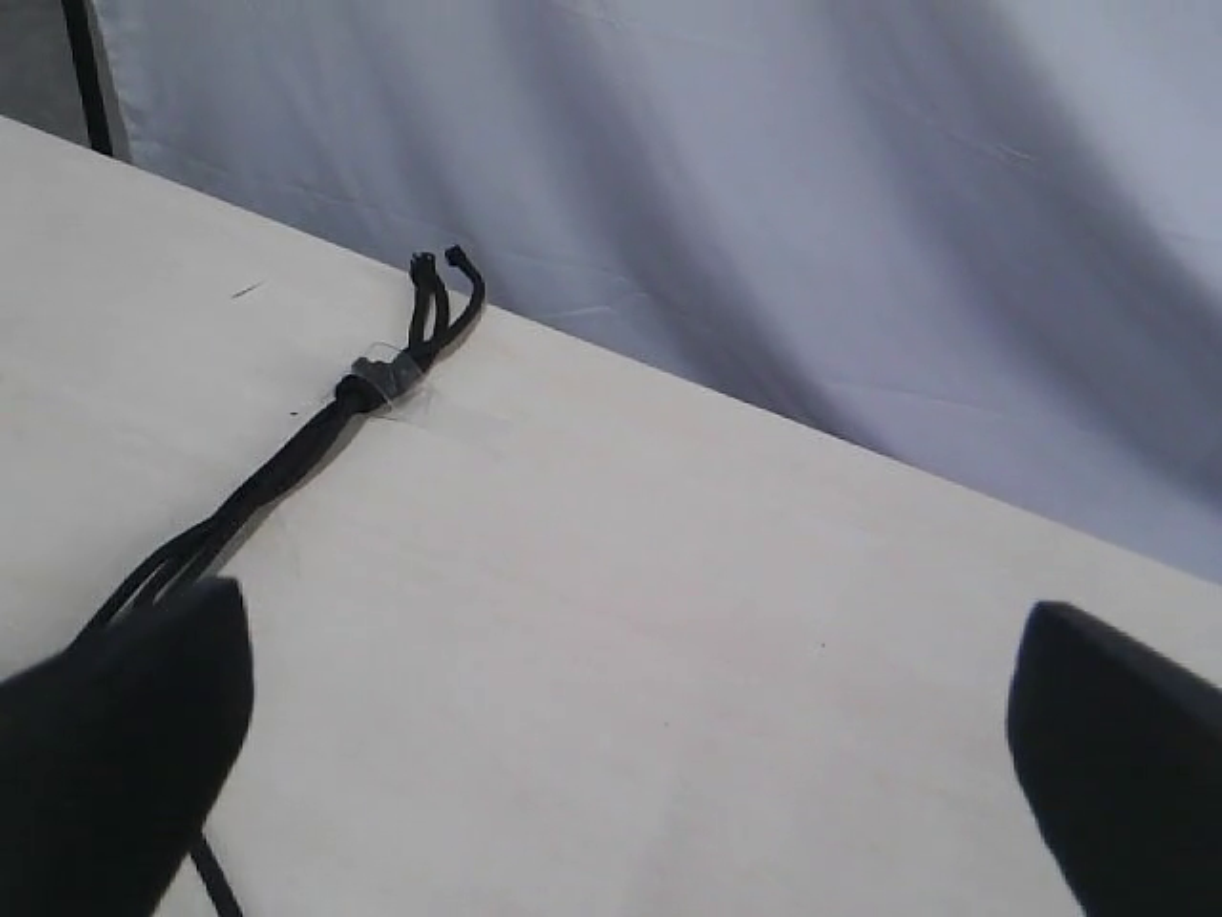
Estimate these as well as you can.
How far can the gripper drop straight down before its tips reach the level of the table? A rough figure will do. The tips are 0.26 m up.
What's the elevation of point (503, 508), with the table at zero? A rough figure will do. It's 0.00 m up.
